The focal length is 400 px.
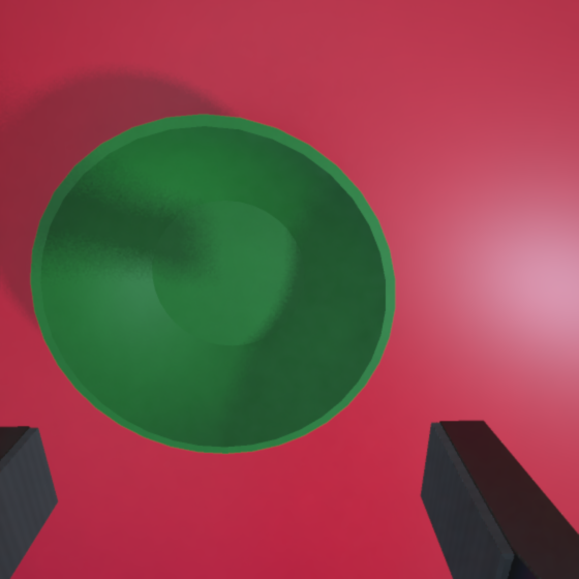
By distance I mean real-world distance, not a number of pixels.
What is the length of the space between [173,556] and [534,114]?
26.3 centimetres

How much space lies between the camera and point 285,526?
20.7 centimetres

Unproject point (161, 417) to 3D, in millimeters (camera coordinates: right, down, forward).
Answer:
(-47, 47, 146)

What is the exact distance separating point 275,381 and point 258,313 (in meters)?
0.028

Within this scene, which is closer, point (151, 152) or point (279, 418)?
point (151, 152)

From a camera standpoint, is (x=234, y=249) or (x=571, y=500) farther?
(x=571, y=500)

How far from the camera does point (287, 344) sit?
0.529ft

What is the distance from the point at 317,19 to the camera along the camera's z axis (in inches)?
5.14

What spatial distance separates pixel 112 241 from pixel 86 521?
15.5 cm

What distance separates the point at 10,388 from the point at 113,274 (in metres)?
0.082

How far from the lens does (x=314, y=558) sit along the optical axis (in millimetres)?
215

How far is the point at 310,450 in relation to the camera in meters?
0.190

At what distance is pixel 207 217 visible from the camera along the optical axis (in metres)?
0.148

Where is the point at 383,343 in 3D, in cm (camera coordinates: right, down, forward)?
(3.1, 1.8, 13.1)

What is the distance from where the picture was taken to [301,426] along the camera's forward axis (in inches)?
5.60

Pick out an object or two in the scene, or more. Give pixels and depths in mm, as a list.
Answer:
- bowl [213, 283]: 156 mm

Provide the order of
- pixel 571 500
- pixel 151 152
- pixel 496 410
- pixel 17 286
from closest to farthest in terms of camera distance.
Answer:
pixel 151 152, pixel 17 286, pixel 496 410, pixel 571 500

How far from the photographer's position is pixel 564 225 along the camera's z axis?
15.6cm
